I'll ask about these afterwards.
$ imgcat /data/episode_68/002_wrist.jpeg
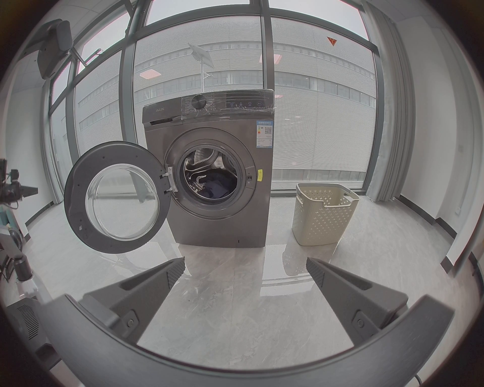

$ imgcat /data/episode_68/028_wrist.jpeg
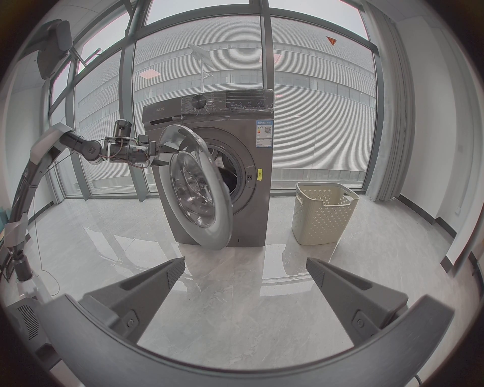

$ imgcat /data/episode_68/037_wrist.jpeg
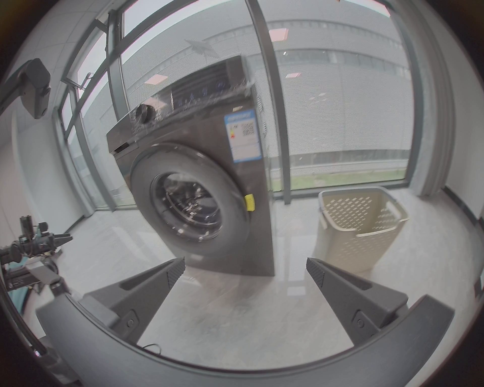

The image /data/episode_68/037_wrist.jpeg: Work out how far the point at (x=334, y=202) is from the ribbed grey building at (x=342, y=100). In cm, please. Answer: 77.8 centimetres
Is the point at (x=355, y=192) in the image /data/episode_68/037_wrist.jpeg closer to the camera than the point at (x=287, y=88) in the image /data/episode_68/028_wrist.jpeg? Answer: yep
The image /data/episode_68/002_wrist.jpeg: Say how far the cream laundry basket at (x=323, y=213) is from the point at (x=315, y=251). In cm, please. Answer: 26.9 centimetres
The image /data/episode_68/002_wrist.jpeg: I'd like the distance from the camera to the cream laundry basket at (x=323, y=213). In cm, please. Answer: 64.5 centimetres
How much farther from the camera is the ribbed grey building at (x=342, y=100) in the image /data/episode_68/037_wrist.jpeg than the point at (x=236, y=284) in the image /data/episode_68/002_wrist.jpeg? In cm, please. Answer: 10.6 centimetres
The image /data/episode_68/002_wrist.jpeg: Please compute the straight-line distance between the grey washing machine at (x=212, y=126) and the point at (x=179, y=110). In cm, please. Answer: 15.6 centimetres
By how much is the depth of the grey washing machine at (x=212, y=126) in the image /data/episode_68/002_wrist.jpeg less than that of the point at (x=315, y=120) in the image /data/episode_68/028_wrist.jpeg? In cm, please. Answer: 60.4 centimetres
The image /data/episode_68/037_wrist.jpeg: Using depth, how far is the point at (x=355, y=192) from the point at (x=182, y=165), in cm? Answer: 73.8 centimetres
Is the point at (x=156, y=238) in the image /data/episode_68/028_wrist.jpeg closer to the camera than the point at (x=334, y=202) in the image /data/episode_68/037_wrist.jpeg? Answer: nope
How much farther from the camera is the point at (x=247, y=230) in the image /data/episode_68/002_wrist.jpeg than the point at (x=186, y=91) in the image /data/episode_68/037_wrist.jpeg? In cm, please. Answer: 47.3 centimetres
